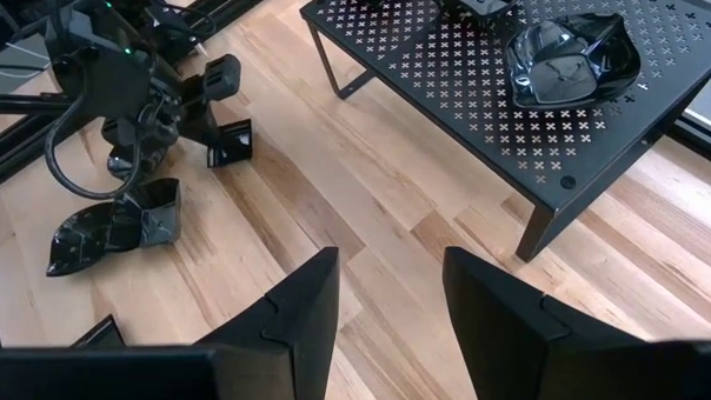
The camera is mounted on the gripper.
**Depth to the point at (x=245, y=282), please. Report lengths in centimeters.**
around 42.9 centimeters

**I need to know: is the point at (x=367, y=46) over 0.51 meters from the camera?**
no

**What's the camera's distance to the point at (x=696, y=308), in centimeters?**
around 33.1 centimeters

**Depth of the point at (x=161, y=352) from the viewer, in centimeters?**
around 3.5 centimeters

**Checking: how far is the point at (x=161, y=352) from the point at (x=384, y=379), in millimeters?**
around 362 millimeters

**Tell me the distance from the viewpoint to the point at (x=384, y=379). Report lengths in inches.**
around 14.1 inches

